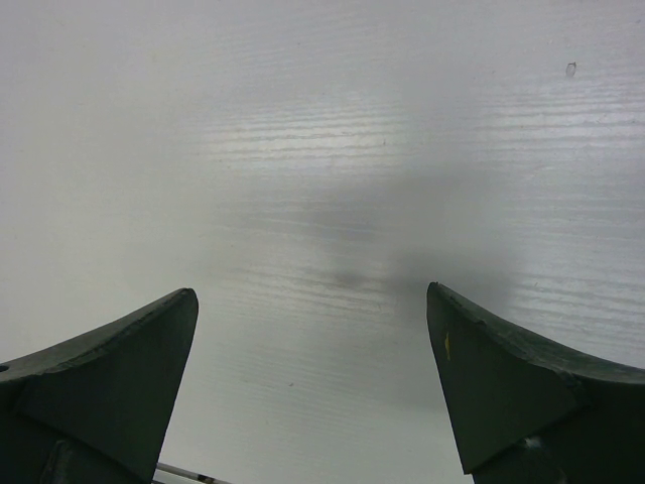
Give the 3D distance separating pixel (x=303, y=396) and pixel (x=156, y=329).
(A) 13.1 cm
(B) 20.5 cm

A

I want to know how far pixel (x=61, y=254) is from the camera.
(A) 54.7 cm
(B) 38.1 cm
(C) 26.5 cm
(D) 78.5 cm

C

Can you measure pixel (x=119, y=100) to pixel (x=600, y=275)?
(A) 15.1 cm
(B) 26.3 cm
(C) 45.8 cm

B

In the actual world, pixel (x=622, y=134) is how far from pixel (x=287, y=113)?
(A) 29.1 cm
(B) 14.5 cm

B

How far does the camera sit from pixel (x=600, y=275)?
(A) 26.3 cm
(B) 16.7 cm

B

